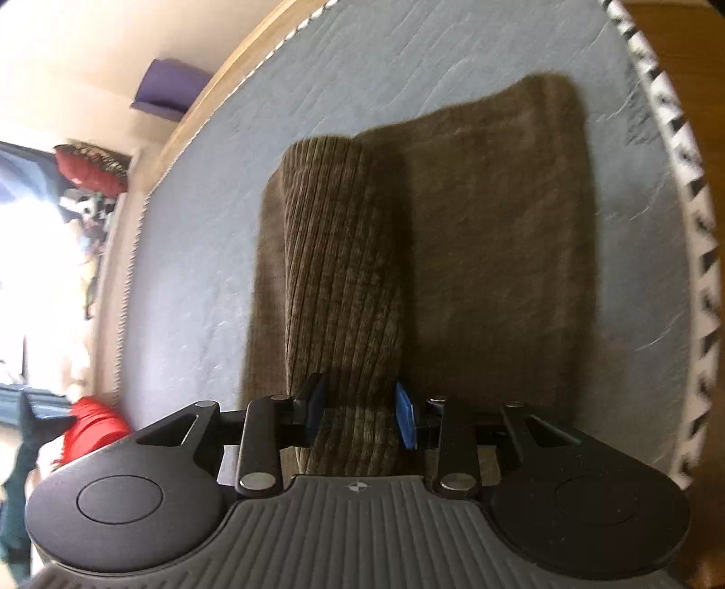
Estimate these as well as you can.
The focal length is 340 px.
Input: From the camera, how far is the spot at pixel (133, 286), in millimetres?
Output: 973 millimetres
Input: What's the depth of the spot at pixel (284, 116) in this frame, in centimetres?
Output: 34.1 centimetres
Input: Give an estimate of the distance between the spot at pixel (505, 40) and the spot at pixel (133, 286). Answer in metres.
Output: 1.216 metres
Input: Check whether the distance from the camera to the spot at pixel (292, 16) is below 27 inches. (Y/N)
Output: Y
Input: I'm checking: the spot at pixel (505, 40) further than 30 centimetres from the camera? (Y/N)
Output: N
